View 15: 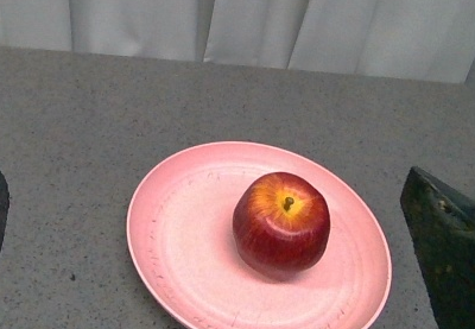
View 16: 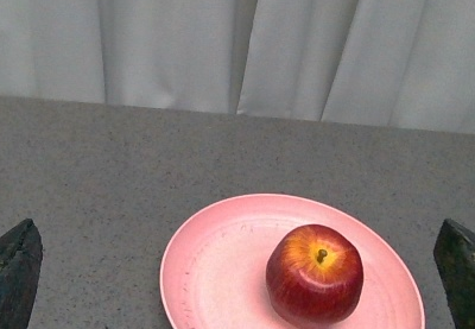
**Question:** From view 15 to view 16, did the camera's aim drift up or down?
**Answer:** Up.

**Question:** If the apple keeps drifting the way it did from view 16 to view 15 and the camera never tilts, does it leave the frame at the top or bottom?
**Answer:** Top.

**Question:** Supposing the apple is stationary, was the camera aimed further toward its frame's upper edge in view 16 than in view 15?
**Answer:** Yes.

